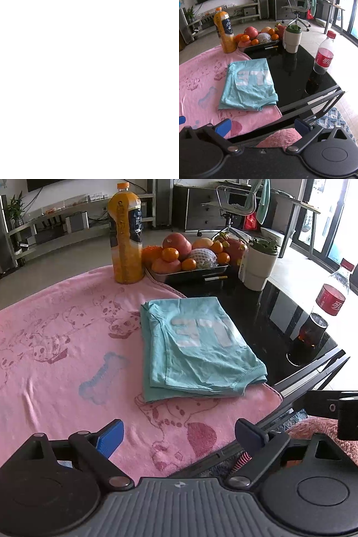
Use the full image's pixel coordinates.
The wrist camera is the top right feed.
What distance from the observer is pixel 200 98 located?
1.260 feet

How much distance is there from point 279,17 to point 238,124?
2.358m

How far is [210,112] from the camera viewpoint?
347 mm

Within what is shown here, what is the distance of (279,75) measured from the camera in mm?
441

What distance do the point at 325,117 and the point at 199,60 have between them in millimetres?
1000

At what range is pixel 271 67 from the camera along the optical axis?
0.475 meters

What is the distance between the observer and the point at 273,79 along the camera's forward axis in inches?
16.89

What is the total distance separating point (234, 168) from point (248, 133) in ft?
0.946

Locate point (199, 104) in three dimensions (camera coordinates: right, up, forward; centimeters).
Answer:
(-29.5, -6.2, 36.6)

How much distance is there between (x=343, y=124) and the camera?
624 mm

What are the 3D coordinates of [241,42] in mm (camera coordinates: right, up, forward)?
(-146, 266, 520)

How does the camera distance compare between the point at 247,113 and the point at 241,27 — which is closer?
the point at 247,113

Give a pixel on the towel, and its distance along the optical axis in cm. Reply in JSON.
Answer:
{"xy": [192, 88], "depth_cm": 42.4}

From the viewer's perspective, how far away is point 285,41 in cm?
51.2

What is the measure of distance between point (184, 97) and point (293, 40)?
0.630 m

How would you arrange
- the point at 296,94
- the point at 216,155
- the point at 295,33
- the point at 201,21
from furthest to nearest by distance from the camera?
the point at 201,21 → the point at 295,33 → the point at 296,94 → the point at 216,155

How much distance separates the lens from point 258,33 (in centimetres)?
54.8

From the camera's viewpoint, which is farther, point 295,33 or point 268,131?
point 295,33
